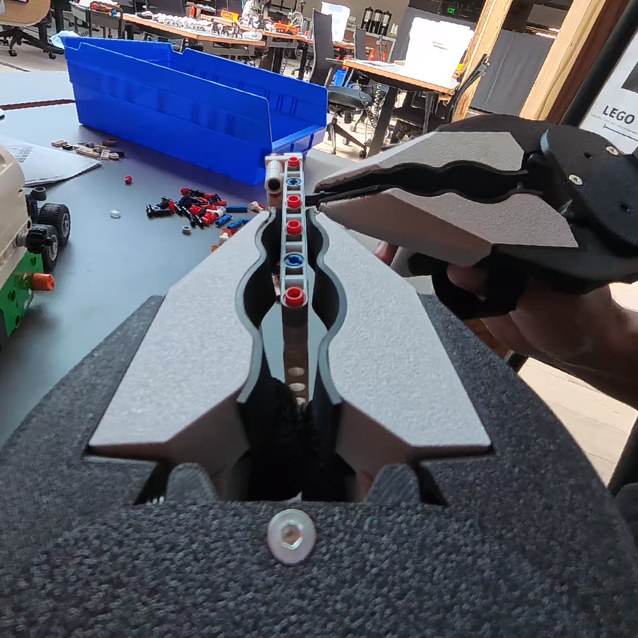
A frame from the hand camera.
From where the picture was taken, the small black pin at (315, 195) is about 5.8 in away.
The spot at (369, 504) and the small black pin at (315, 195) are 4.5 in apart.
Of the spot at (474, 120) and the spot at (214, 59), the one farther from the camera is the spot at (214, 59).
